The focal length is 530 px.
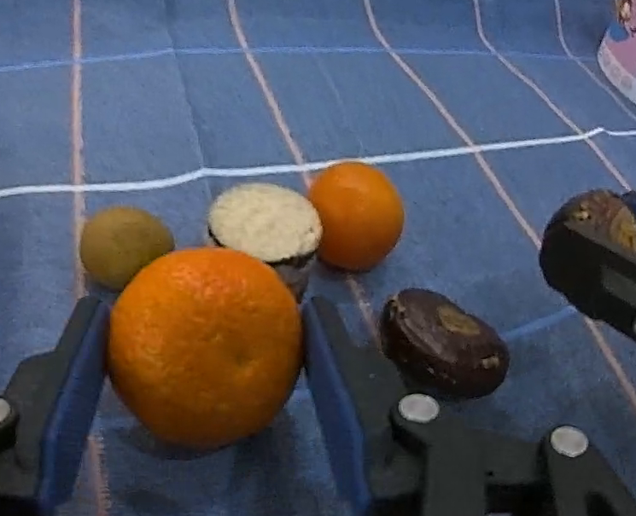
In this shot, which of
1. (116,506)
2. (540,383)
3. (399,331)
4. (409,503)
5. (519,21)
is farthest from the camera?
(519,21)

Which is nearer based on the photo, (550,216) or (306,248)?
(306,248)

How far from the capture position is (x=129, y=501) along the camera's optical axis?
0.116 m

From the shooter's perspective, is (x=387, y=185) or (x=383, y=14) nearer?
(x=387, y=185)

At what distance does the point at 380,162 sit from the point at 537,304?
3.51 inches

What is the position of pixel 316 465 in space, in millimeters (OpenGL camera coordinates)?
(2, -57, -136)

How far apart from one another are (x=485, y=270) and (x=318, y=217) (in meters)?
0.078

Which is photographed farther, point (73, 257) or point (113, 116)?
point (113, 116)

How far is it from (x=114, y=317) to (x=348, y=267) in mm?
87

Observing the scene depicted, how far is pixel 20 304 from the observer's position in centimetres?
14.1

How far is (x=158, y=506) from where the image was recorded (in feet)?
0.387

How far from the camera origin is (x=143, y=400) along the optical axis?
0.102 meters

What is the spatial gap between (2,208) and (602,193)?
19.8 centimetres

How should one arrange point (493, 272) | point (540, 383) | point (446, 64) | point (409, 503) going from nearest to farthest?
point (409, 503) < point (540, 383) < point (493, 272) < point (446, 64)

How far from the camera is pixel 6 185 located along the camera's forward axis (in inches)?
6.58

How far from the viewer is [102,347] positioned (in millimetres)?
104

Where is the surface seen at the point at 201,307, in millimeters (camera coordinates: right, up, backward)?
(-23, -10, -104)

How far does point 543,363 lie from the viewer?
17.2cm

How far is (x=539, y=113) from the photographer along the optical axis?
0.921ft

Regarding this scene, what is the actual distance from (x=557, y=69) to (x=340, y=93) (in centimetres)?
19.0

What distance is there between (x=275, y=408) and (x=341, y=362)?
0.024m

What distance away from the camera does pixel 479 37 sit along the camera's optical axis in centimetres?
33.1

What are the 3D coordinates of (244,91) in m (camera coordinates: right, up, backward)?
(-0.033, 0.077, -0.233)
